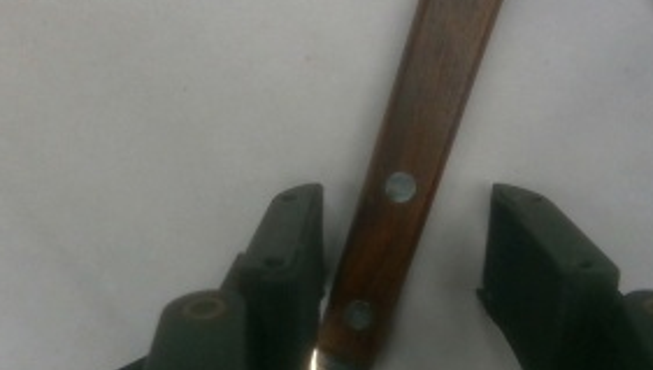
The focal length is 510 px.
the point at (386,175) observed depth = 0.100 meters
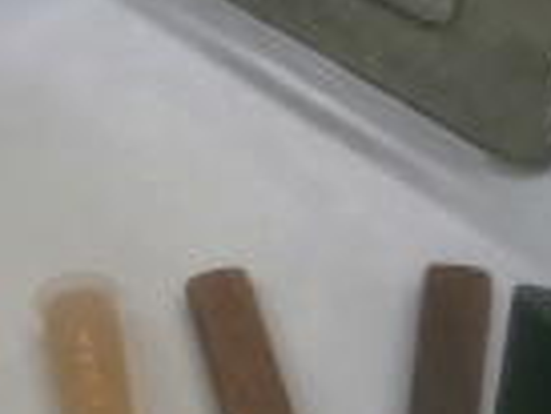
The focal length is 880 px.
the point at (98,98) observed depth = 0.278 meters
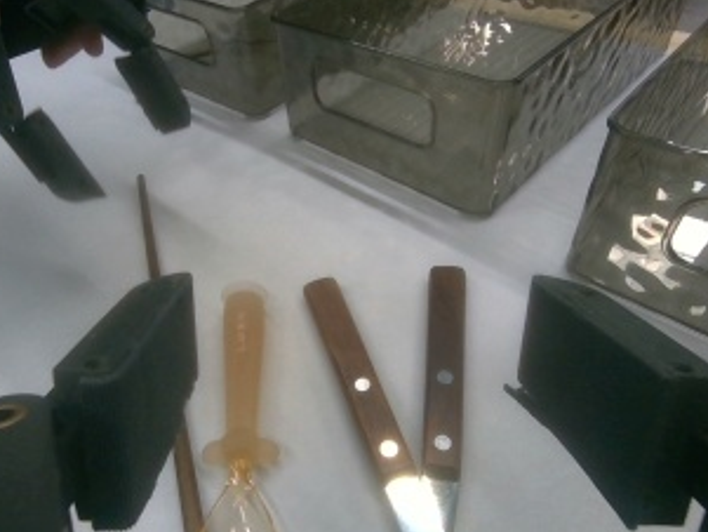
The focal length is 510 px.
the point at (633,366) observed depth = 0.077 meters
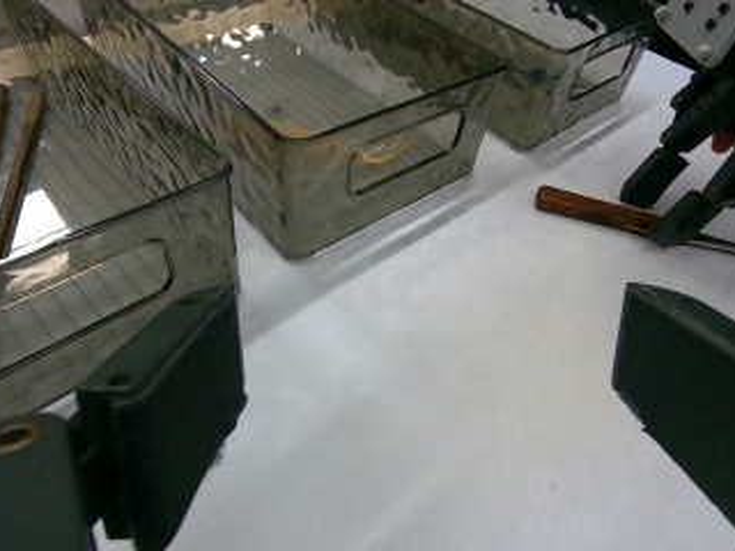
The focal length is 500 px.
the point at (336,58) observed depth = 0.400 meters
